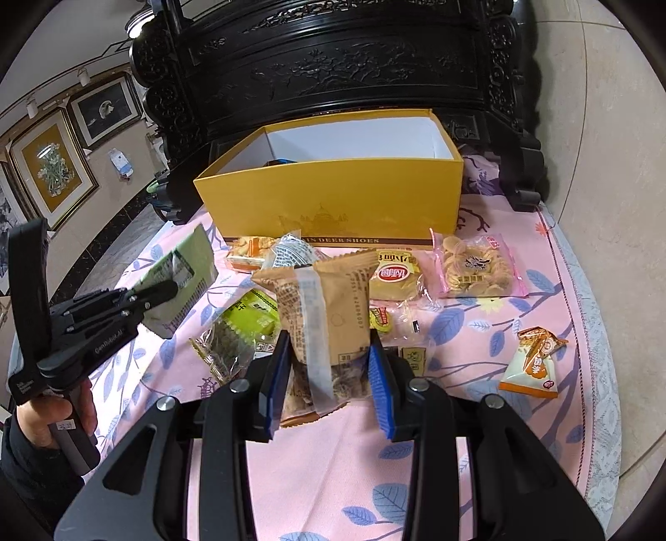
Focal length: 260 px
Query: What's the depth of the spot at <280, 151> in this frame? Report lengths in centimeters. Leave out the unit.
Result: 47.1
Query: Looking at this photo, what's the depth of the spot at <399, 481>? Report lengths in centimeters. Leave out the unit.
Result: 13.9
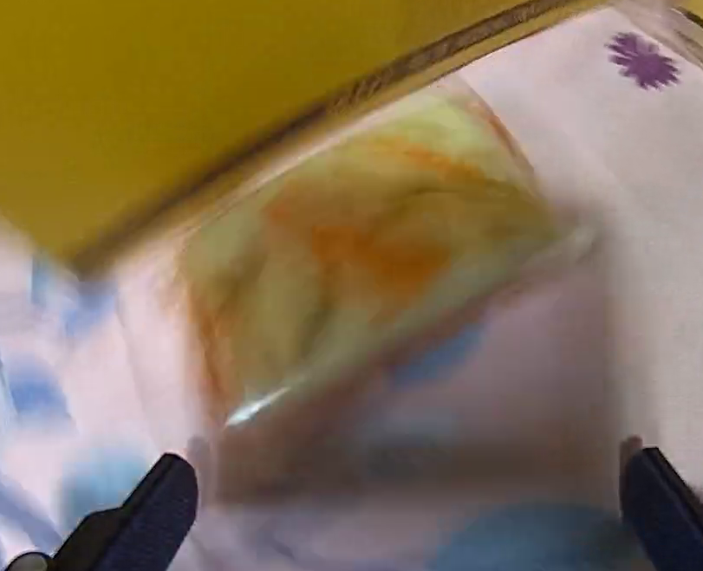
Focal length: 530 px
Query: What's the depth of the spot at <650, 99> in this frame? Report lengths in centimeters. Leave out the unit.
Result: 14.3
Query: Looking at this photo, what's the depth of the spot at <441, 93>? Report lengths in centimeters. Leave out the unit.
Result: 14.9
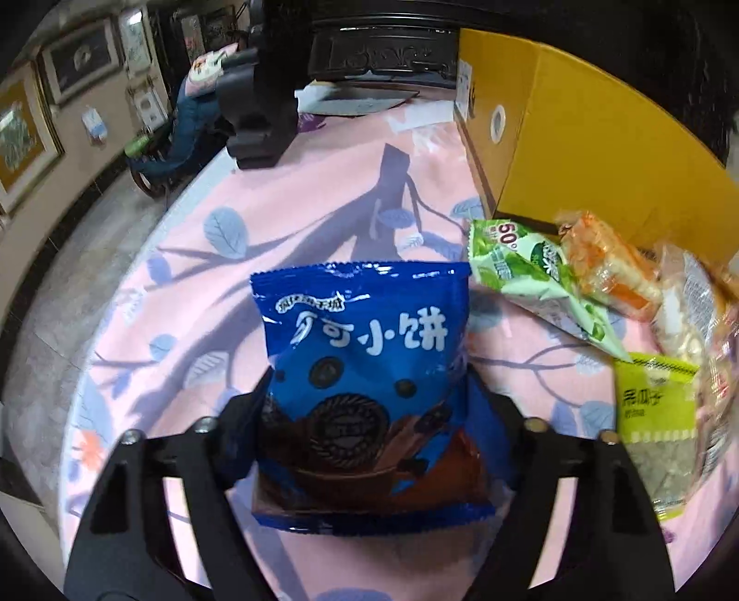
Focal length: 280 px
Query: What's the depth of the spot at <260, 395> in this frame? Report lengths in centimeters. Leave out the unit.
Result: 8.7
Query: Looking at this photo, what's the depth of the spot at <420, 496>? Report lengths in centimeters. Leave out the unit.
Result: 7.8
